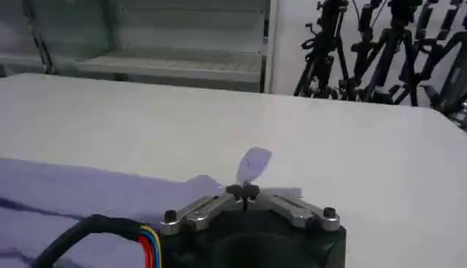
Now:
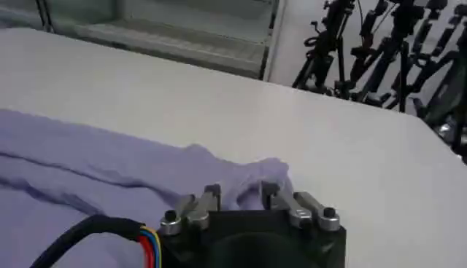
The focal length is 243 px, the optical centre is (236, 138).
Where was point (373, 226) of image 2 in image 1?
[406, 246]
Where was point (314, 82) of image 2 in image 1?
[318, 84]
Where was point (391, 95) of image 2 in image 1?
[400, 86]
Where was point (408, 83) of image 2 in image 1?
[416, 71]
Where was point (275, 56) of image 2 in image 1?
[274, 63]
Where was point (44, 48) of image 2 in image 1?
[43, 90]
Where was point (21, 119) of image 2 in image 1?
[19, 170]
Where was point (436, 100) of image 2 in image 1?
[450, 85]
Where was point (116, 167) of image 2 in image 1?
[116, 212]
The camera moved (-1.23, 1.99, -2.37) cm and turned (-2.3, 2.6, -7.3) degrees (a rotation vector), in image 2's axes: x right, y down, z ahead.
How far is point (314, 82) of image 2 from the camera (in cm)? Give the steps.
In image 1: (318, 84)
Lens distortion: small
With the camera's turn undone = (318, 84) rotated by (2.3, -2.6, 7.3) degrees = (313, 85)
Disparity in y = 85 - 82 = 3 px, too small to triangulate
Depth by eye ≈ 104.6 cm
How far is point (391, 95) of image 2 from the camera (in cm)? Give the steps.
In image 1: (400, 86)
Lens distortion: small
With the camera's turn undone = (400, 86) rotated by (2.3, -2.6, 7.3) degrees = (391, 98)
Disparity in y = 98 - 95 = 3 px, too small to triangulate
Depth by eye ≈ 117.9 cm
